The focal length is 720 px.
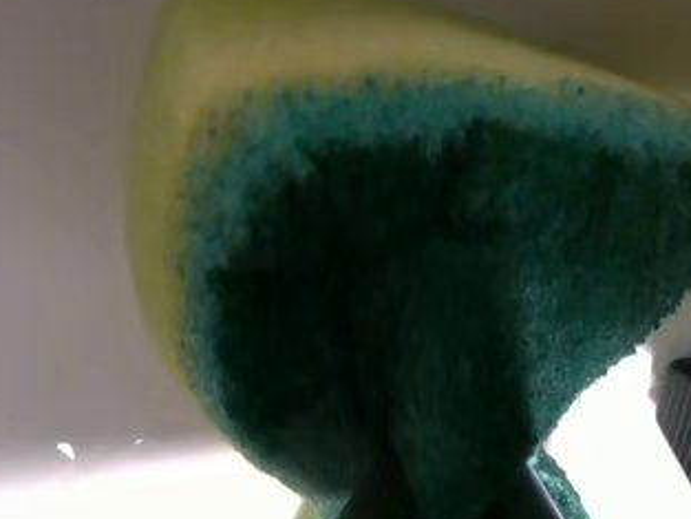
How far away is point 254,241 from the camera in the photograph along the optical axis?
79 mm

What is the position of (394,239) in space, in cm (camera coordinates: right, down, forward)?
(0.6, -0.2, 7.9)

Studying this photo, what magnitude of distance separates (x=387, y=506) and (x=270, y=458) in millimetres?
23

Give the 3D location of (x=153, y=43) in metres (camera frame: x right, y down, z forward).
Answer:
(-0.022, -0.025, 0.084)

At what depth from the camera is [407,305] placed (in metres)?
0.081

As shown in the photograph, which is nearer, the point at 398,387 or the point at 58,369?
the point at 398,387

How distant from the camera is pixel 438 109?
0.074 m

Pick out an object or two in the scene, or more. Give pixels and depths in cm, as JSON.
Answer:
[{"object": "sponge", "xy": [444, 270], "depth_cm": 7.9}]

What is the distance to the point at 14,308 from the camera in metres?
0.103

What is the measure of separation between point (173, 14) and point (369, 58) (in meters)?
0.023

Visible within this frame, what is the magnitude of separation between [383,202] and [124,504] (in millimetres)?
75

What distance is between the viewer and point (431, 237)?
0.079 m

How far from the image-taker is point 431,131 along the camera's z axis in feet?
0.242

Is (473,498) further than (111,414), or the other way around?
(111,414)

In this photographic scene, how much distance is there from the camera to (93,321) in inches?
4.12

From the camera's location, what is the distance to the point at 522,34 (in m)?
0.087

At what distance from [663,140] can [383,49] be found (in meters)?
0.032
